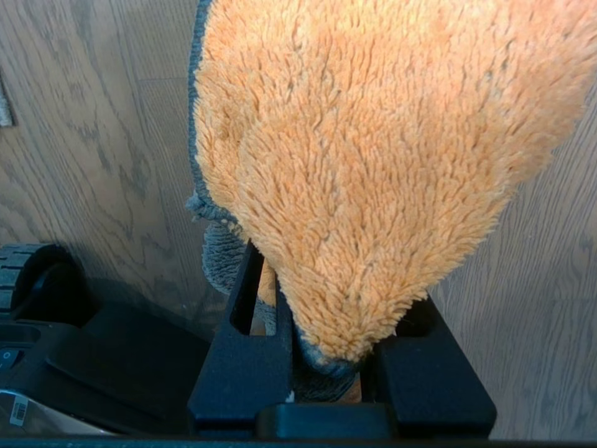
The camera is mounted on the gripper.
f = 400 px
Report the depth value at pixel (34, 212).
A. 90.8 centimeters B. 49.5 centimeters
B.

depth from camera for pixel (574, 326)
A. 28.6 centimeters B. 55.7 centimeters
B.

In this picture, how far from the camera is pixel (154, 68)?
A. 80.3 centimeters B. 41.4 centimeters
B.

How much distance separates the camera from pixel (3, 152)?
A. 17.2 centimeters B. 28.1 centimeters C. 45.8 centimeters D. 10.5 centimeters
C.

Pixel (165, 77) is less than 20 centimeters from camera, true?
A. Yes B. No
B.

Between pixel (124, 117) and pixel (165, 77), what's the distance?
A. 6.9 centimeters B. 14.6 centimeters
A.

